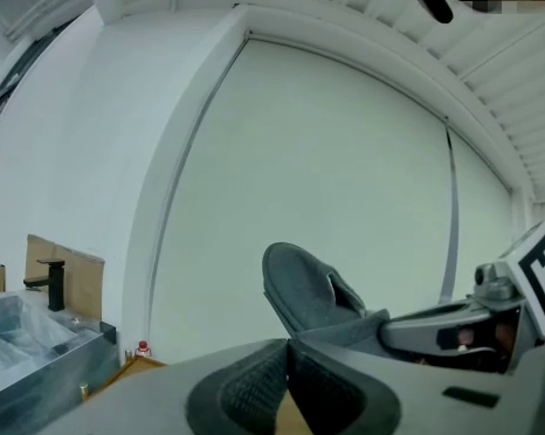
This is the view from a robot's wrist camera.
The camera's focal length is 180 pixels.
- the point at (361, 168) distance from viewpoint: 88.6 centimeters.
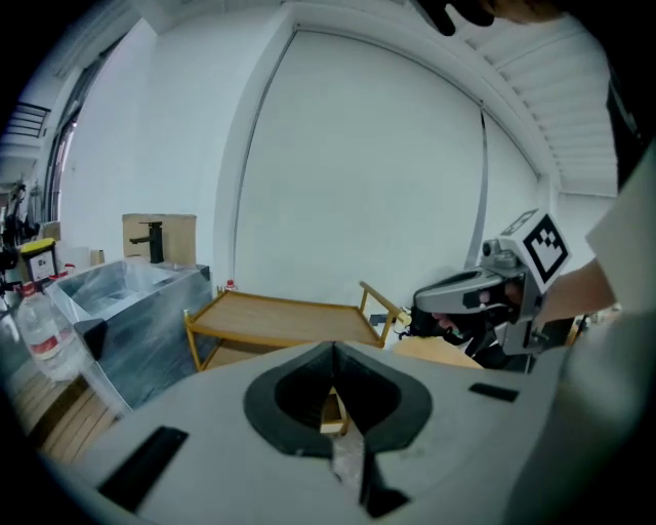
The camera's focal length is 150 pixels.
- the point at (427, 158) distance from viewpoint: 77.2 centimeters.
